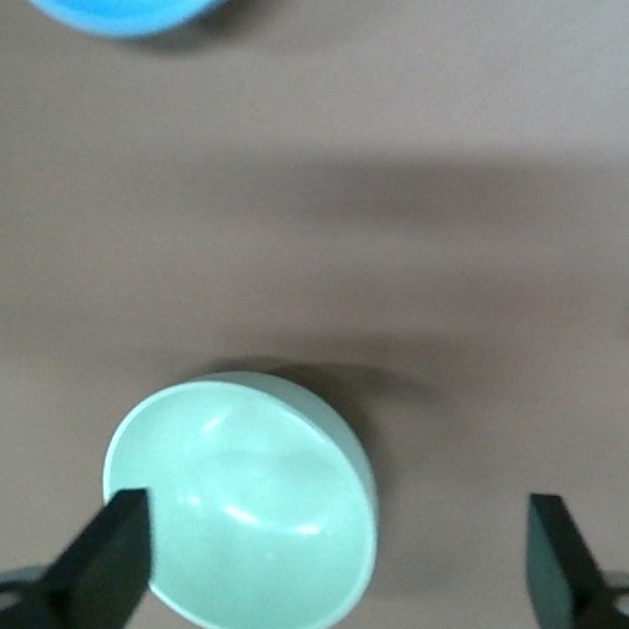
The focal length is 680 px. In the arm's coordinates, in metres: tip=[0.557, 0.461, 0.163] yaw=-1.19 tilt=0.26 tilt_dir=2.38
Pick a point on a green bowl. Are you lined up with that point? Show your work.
Green bowl: at (246, 507)
Where the gripper would land: (444, 314)
Error right in the picture ≈ -0.102 m
Error up in the picture ≈ -0.106 m
Picture right, in the arm's axes = (cos(yaw), sin(yaw)) = (cos(-1.19), sin(-1.19)) = (0.372, -0.928)
Picture up, in the arm's axes = (-sin(yaw), cos(yaw)) = (0.928, 0.372)
Move = error right × picture right + error up × picture up = -0.102 × (0.372, -0.928) + (-0.106) × (0.928, 0.372) = (-0.136, 0.055) m
Goal = tip + move = (0.557, 0.461) + (-0.136, 0.055) = (0.421, 0.516) m
Distance to move = √((-0.136)² + 0.055²) = 0.147 m
Lined up (within 0.02 m)? 0.147 ≥ 0.02, so no
